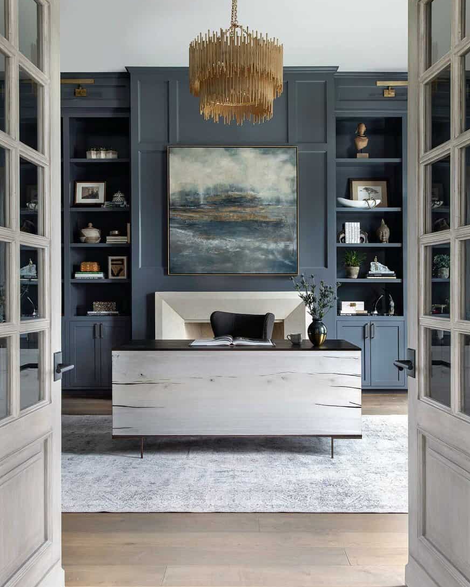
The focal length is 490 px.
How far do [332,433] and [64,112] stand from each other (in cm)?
432

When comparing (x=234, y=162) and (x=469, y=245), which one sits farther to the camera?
(x=234, y=162)

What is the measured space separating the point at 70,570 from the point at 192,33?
4.28 metres

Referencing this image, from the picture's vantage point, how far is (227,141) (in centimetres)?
518

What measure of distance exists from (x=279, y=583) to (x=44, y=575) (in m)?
0.87

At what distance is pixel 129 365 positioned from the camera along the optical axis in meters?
3.25

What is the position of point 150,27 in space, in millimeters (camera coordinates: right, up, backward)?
(-748, 2351, -4312)

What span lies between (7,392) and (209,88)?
2.42 meters

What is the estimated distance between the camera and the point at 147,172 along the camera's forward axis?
5203 millimetres

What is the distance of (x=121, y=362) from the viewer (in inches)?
128

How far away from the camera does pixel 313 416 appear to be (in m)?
3.24

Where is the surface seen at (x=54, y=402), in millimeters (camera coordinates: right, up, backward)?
(-674, -405, -1808)

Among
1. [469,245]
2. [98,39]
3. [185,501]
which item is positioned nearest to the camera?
[469,245]

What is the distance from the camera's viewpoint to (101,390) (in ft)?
17.5

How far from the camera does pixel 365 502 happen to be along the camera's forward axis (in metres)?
2.59

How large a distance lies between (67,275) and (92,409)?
4.97ft

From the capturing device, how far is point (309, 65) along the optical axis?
200 inches

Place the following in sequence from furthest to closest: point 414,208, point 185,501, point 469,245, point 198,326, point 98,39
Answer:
point 198,326 > point 98,39 > point 185,501 > point 414,208 > point 469,245

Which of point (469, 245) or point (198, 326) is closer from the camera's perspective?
point (469, 245)

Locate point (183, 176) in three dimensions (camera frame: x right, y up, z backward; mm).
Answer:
(-542, 1237, -5160)

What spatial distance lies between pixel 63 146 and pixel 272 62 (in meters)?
3.04

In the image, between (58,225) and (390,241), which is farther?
(390,241)

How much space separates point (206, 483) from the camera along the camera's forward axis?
2.85m
